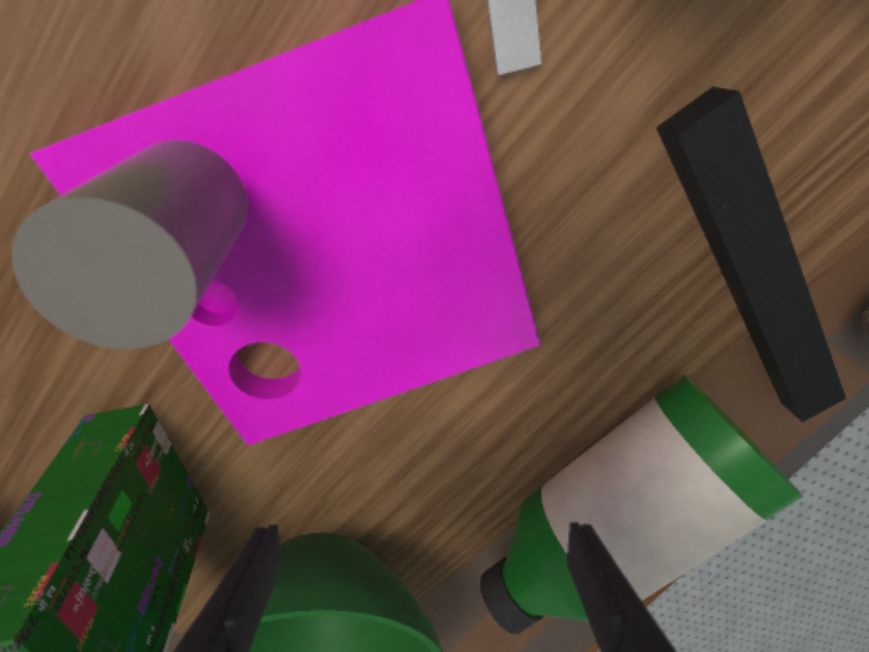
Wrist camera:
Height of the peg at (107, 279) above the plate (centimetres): 5.4 centimeters
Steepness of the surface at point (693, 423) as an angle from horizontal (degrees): 78 deg
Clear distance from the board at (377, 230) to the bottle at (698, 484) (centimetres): 5.6 centimeters
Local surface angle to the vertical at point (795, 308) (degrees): 90 deg
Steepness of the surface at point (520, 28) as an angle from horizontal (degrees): 0 deg
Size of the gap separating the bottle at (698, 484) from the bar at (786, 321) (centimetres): 2.3 centimeters
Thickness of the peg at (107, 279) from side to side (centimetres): 3.3 centimeters
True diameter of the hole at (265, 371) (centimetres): 2.5 centimeters
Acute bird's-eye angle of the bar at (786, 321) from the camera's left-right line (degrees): 54 deg
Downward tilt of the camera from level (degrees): 59 deg
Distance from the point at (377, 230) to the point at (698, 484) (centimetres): 14.4 centimeters
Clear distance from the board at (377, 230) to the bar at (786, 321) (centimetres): 5.6 centimeters
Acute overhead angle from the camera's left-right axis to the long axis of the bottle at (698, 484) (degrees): 48 deg
